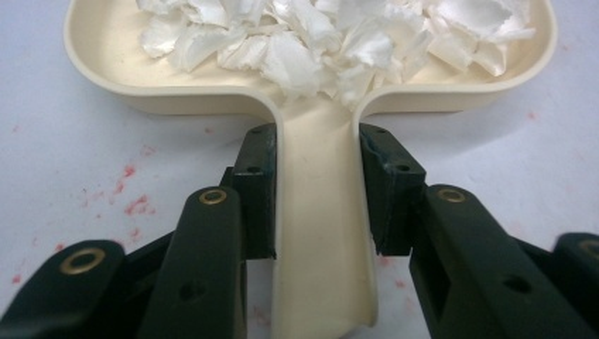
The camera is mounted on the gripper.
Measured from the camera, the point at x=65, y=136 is 117mm away.
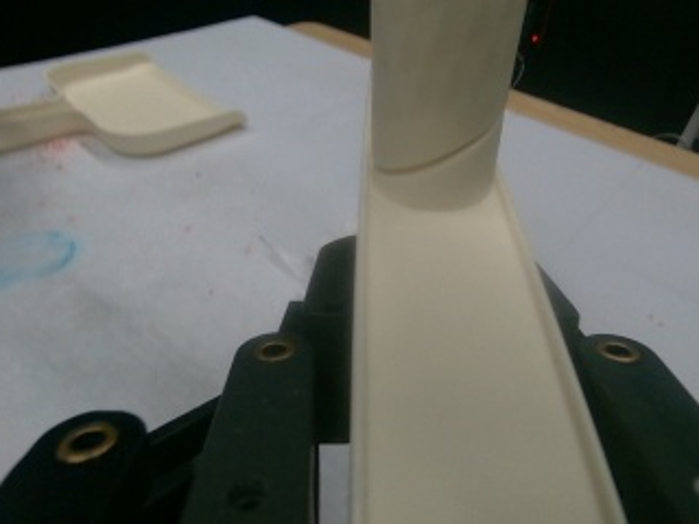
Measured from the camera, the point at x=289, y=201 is 318mm away.
